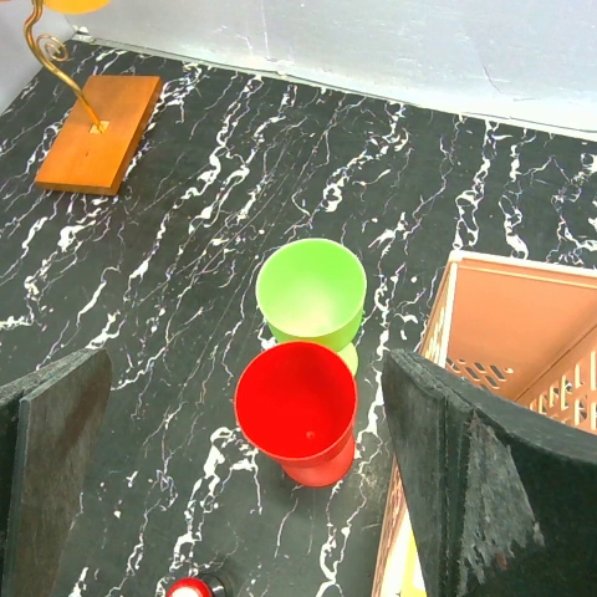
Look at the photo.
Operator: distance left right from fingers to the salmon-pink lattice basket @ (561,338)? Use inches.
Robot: Should be 7.1 in to the right.
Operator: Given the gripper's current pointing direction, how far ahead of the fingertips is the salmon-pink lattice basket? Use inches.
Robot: Around 3.1 in forward.
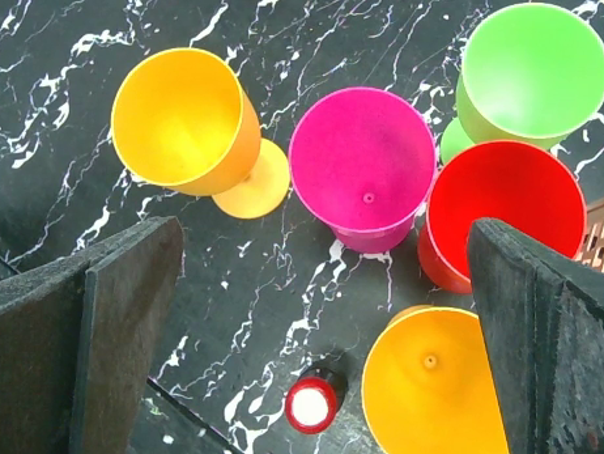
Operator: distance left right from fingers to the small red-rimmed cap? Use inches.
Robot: Should be 0.6 in to the left.
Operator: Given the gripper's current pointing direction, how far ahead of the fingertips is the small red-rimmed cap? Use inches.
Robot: Around 0.7 in forward.
